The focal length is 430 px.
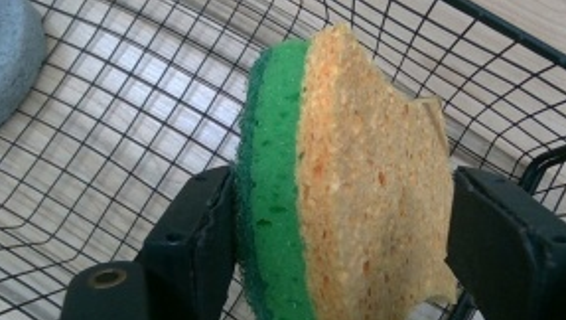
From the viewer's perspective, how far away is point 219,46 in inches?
7.81

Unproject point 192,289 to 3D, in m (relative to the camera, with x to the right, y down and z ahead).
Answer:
(-0.014, 0.021, 0.069)

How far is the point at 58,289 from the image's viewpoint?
18.0cm

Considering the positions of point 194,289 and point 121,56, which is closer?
point 194,289

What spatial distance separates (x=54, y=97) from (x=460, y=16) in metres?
0.19

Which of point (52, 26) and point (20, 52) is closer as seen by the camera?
point (20, 52)

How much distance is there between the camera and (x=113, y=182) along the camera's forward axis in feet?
0.62

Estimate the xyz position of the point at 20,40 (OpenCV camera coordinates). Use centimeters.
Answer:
(-10.8, -4.9, 18.3)

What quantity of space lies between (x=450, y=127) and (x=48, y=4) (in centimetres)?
19.3

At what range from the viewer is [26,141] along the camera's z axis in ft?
0.64

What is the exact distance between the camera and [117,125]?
19.4cm

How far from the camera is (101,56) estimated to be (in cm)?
20.1

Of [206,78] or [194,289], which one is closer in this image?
[194,289]

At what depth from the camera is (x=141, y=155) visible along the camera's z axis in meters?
0.19

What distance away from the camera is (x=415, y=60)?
19.1 cm

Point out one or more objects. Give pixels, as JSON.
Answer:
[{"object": "sponge", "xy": [344, 200]}]

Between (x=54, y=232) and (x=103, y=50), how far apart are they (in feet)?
0.27

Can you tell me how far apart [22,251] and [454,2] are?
189 mm
